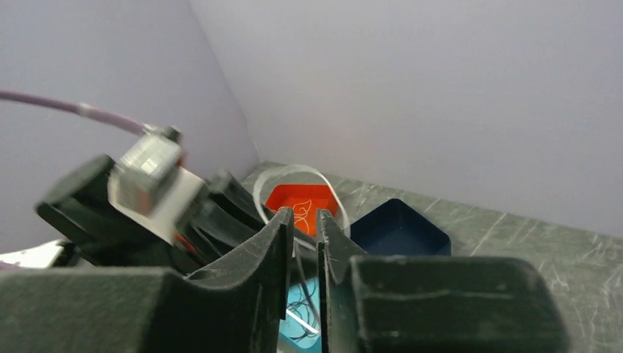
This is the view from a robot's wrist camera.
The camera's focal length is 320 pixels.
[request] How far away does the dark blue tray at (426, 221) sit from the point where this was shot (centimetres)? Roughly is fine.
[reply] 70 centimetres
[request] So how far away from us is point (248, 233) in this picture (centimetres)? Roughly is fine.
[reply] 25 centimetres
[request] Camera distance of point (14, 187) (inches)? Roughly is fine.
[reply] 26 inches
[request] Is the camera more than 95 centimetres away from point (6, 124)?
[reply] no
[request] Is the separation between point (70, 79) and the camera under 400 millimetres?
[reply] no
